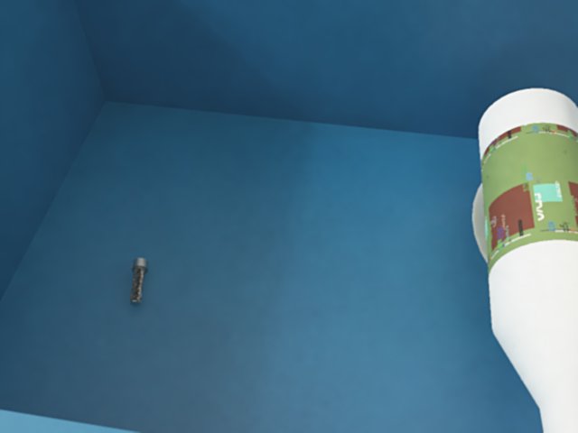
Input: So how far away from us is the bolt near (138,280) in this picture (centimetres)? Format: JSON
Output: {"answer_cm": 45.6}
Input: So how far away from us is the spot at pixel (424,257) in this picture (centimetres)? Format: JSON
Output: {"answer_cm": 47.8}
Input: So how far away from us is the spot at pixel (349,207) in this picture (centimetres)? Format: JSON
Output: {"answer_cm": 51.1}
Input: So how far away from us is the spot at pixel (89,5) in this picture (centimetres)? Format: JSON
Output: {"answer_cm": 51.5}
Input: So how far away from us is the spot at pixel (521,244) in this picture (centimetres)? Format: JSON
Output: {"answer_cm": 36.8}
